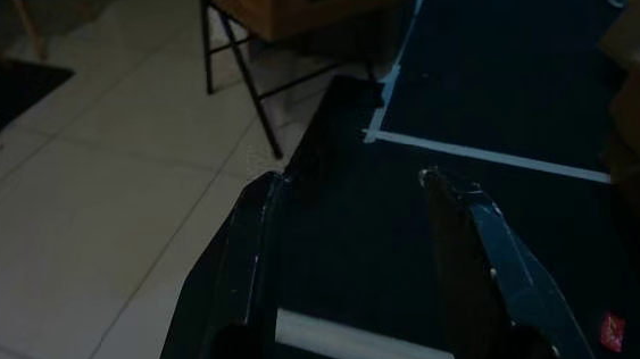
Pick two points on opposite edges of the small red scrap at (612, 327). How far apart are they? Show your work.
True size: about 6.9 cm
Edges: (612, 314), (612, 351)
Size in pixels = 351 - 314 = 37 px
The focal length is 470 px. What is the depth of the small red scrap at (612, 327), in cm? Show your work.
Depth = focal length * true size / size in pixels = 470 * 6.9 / 37 = 87.6 cm
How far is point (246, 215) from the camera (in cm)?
8.3
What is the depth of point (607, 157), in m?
1.200
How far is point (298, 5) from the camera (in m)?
0.987
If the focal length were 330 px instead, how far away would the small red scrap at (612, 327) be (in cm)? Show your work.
Depth = focal length * true size / size in pixels = 330 * 6.9 / 37 = 61.5 cm
